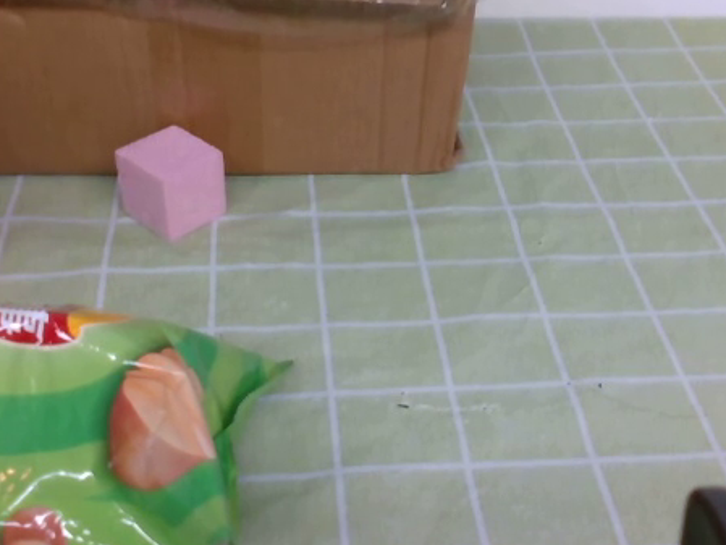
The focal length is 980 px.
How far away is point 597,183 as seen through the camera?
20.39 inches

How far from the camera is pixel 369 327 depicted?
428mm

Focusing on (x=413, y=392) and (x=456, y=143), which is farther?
(x=456, y=143)

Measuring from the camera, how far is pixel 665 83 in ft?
1.971

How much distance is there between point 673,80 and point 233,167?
0.922 feet

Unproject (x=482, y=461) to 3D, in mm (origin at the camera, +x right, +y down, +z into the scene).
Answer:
(46, 73, 374)

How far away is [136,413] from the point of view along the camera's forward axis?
294mm

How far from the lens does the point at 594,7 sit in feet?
2.188

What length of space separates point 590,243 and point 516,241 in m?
0.036

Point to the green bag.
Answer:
(28, 455)

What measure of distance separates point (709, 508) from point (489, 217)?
0.389 metres

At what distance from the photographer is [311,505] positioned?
0.355 m

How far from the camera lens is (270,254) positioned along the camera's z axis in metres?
0.463

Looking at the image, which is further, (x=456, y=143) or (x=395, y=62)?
(x=456, y=143)

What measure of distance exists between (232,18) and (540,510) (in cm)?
25.3

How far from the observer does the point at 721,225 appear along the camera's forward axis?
1.622 ft

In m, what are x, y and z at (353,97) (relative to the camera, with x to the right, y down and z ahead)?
(-0.005, -0.086, 0.483)

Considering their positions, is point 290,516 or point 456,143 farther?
point 456,143
